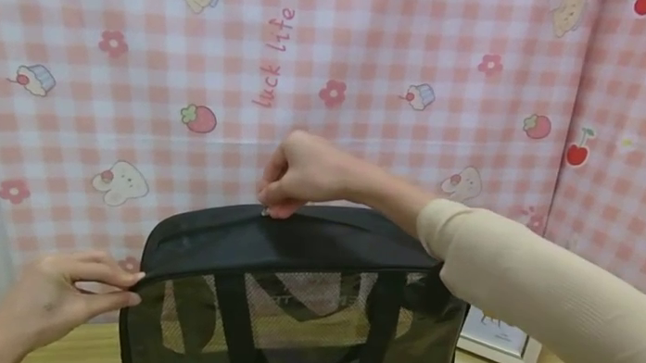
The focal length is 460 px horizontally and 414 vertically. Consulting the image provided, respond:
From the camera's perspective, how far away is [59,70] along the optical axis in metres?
0.579

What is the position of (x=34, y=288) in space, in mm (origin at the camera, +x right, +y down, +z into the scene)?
(-229, 94, 357)

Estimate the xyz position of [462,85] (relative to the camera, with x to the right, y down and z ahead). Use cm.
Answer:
(20.0, -15.3, 68.9)

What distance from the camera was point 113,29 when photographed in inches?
22.77

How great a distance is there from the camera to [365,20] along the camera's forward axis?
0.631m

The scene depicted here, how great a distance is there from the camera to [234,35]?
0.608 meters

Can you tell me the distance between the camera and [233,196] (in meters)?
0.671

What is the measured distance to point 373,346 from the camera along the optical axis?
44.8 centimetres

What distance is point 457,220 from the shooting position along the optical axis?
30.3cm

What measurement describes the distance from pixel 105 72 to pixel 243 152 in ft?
0.670

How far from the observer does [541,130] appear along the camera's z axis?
0.731 m

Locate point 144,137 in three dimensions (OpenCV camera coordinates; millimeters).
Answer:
(-241, -65, 626)

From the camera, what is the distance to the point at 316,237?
0.454m

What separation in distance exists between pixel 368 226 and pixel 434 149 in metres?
0.304

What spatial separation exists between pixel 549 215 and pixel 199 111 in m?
0.595

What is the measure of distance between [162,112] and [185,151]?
64mm
